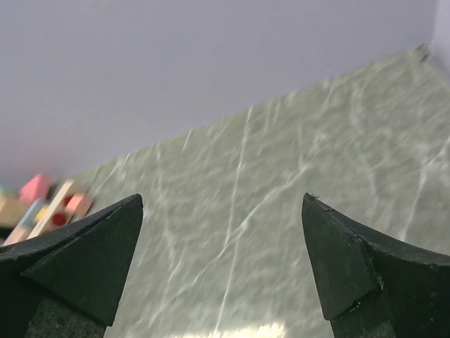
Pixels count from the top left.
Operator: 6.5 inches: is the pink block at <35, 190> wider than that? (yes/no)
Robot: no
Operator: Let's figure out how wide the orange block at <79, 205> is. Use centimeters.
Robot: That'd be about 4.5 centimeters.
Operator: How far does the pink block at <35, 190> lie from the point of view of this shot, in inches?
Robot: The pink block at <35, 190> sits about 27.8 inches away.
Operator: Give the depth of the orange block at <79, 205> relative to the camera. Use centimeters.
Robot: Around 61.6 centimeters.
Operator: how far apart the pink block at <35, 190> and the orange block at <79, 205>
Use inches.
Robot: Straight line: 7.4 inches.
